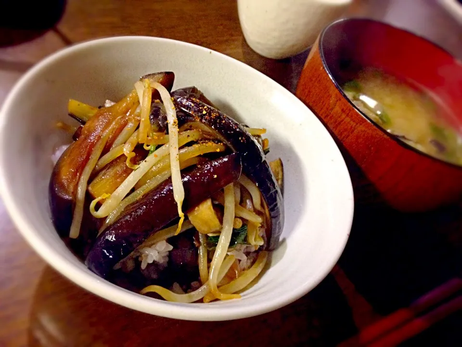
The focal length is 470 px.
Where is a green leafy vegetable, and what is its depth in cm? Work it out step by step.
Pixel: (234, 238)
Endpoints: (205, 245), (246, 233)
Apparent span = √((246 - 205)² + (245 - 233)²) = 43 px
Physical span ≈ 1.7 cm
Distance = focal length · physical span / apparent span = 470 · 1.7 / 43 = 18.6 cm
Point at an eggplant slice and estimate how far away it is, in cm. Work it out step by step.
Pixel: (83, 153)
Endpoints: (51, 218), (158, 72)
Apparent span = √((158 - 51)² + (218 - 72)²) = 181 px
Physical span ≈ 6.9 cm
Distance = focal length · physical span / apparent span = 470 · 6.9 / 181 = 17.9 cm
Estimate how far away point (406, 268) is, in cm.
22.1
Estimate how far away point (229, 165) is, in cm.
17.6
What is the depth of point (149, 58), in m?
0.215
